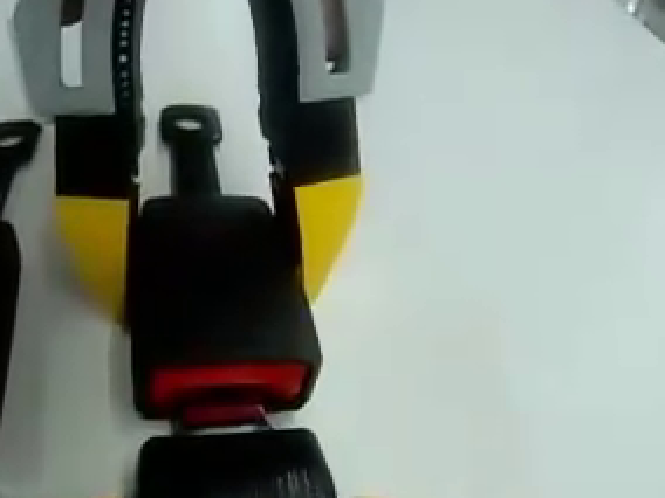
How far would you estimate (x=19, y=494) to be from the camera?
10.8 cm

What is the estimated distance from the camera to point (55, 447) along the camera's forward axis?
121mm

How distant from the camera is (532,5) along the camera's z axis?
54.4 cm

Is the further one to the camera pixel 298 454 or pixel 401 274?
pixel 401 274

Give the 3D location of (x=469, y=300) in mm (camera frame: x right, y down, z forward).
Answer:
(61, 21, 212)

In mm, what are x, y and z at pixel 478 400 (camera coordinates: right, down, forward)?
(58, 56, 180)

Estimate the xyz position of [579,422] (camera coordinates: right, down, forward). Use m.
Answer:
(0.110, 0.069, 0.188)

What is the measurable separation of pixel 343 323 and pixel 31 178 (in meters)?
0.146

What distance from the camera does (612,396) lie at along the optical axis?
0.203 meters

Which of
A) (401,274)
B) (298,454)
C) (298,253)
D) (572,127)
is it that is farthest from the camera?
(572,127)

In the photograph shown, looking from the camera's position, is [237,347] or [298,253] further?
[298,253]

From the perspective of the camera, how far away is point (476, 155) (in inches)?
10.97

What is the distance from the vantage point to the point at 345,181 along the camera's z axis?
149mm

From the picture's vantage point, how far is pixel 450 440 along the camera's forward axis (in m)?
0.164

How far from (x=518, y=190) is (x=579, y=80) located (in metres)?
0.238

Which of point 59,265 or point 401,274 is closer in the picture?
point 59,265

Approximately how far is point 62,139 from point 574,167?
303 mm

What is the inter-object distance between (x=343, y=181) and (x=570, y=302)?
5.93 inches

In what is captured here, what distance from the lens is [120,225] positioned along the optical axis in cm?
12.8

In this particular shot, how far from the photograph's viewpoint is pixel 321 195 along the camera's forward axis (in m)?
0.148

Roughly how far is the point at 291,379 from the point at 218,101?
171 mm

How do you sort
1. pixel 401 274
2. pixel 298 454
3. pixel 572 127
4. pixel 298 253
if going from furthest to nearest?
pixel 572 127, pixel 401 274, pixel 298 253, pixel 298 454

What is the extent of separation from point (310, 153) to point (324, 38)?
3.3 cm
